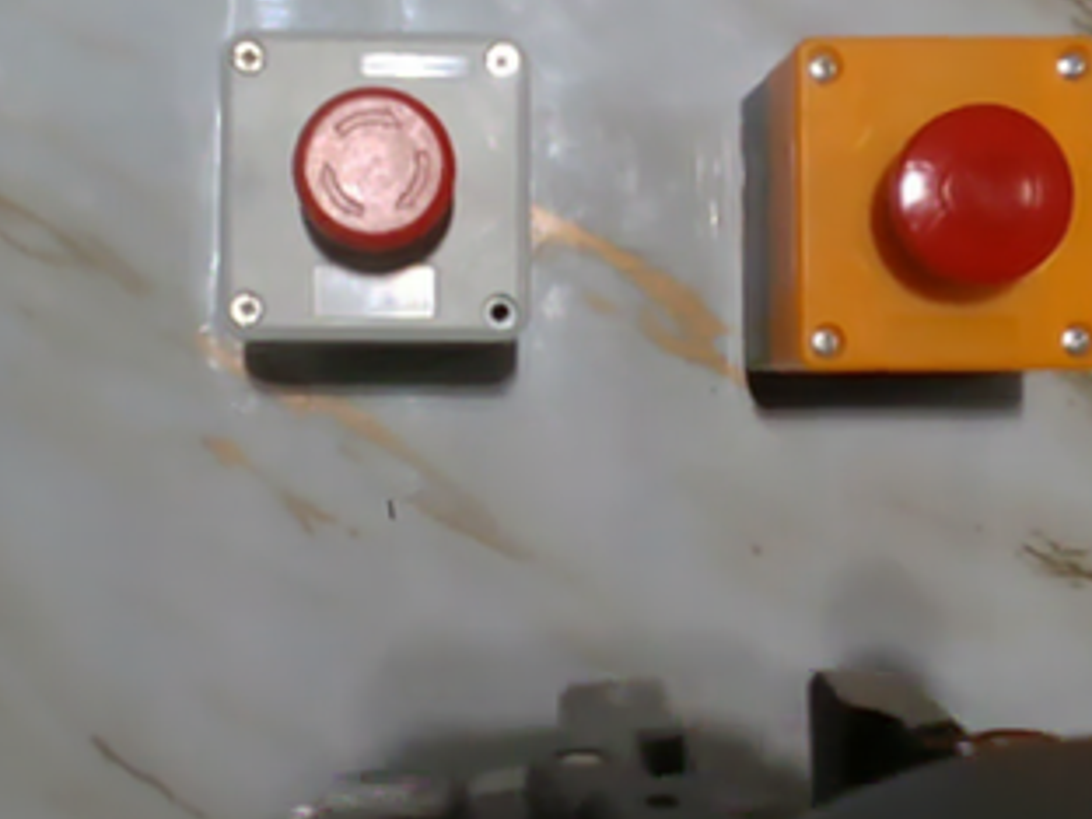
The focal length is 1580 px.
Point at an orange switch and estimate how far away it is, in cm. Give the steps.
Location: (922, 138)
Endpoints: (925, 40), (925, 372)
Size in the image = 372 - 40 = 332 px
Physical size ~ 7.8 cm
Depth = focal length * physical size / size in the image = 1580 * 7.8 / 332 = 37.1 cm
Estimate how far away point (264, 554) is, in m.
0.42
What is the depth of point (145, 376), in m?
0.42
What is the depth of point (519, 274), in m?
0.36
